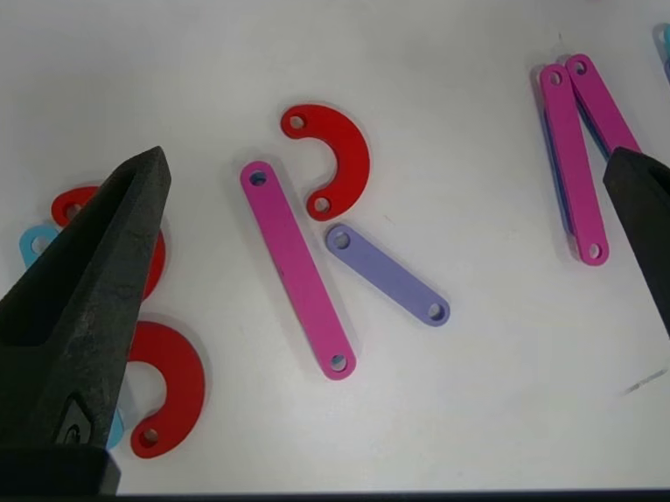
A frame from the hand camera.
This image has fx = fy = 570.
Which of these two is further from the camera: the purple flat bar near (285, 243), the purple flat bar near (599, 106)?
the purple flat bar near (599, 106)
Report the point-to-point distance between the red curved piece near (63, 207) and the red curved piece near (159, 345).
3.5 inches
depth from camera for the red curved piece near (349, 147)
13.2 inches
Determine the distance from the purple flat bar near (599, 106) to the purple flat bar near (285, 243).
8.7 inches
